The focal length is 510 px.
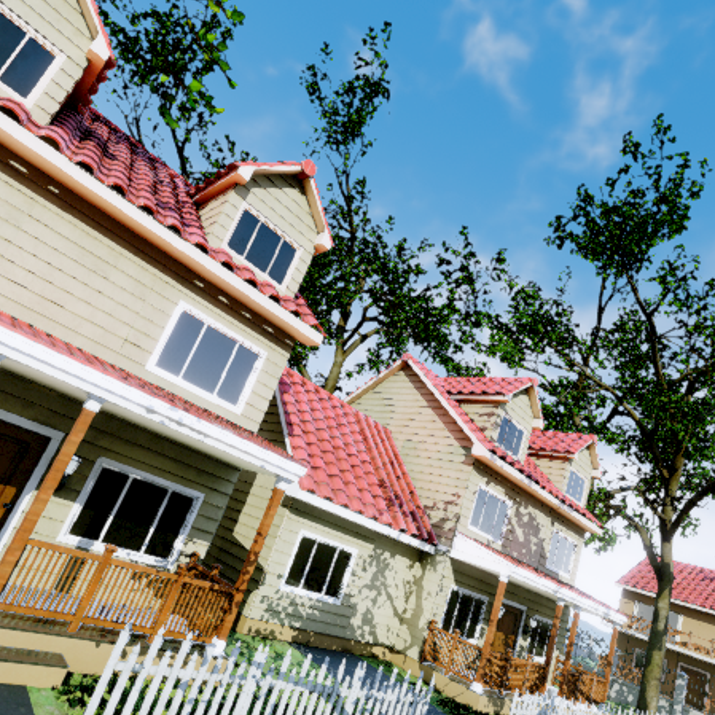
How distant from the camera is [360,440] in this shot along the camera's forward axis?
15339mm

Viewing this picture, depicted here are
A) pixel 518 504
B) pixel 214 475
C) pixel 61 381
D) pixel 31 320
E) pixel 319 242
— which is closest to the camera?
pixel 61 381

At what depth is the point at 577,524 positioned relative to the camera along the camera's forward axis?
18961 mm

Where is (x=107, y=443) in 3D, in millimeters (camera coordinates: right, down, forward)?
(-4105, 1435, 8407)

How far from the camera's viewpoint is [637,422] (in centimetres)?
2576

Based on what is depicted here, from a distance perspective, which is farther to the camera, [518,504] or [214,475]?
[518,504]

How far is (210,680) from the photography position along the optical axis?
19.1ft

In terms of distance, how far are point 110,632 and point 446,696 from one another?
8.80 meters

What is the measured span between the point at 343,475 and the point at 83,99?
979 centimetres

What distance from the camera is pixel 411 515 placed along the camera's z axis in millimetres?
14432

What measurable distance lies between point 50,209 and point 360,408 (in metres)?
13.4

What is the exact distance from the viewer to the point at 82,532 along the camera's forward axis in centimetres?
814

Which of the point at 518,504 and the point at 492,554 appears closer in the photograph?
the point at 492,554

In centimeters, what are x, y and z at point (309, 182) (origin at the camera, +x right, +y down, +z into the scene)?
(-100, -367, 1102)

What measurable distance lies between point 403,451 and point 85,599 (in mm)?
11746

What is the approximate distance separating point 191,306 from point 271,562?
19.6ft

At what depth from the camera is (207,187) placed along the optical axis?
1101cm

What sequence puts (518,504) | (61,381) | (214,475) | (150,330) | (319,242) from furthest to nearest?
(518,504) → (319,242) → (214,475) → (150,330) → (61,381)

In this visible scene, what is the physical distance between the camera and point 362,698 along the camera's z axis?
24.0ft

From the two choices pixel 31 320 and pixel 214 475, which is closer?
pixel 31 320

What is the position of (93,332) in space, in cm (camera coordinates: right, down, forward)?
(-427, -39, 837)

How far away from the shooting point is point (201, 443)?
7804mm

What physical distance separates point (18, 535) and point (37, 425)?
2.21 m
